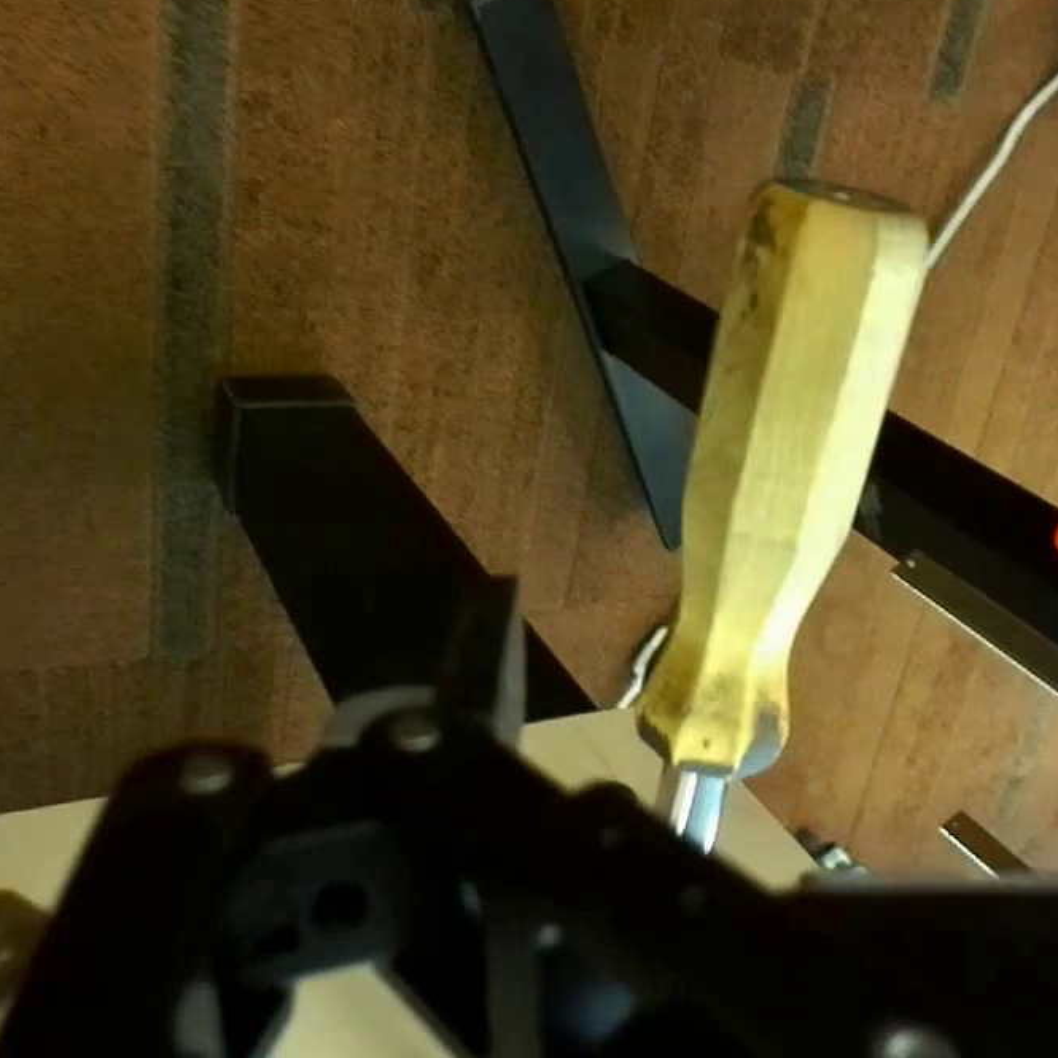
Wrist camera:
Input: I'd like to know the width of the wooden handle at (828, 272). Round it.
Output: about 3 centimetres
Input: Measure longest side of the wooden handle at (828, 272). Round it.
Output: about 12 centimetres
